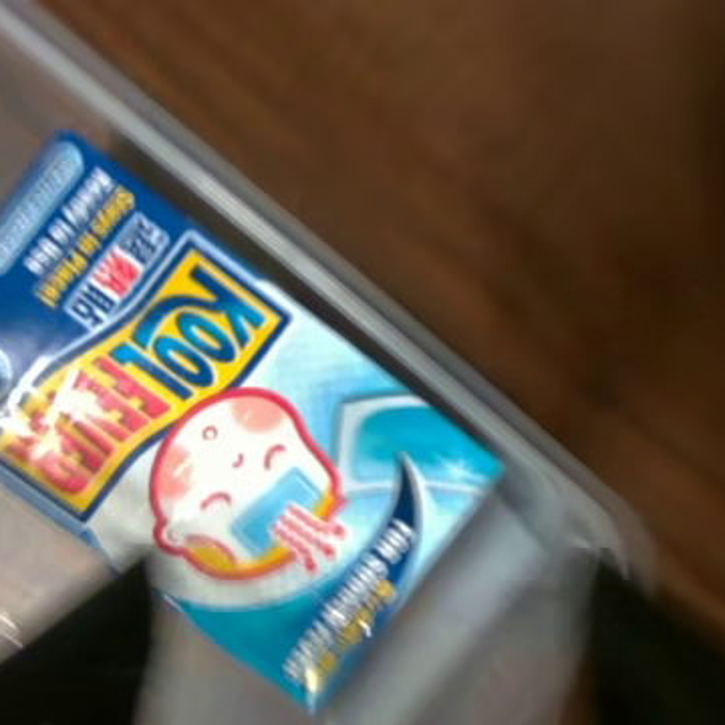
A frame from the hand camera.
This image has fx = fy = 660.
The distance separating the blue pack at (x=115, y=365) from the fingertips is 13.4 centimeters.
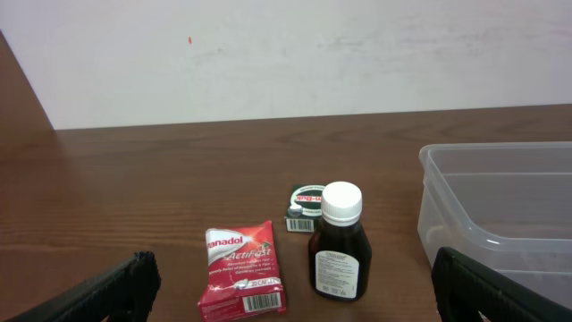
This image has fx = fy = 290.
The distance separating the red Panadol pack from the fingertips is 16.4 centimeters.
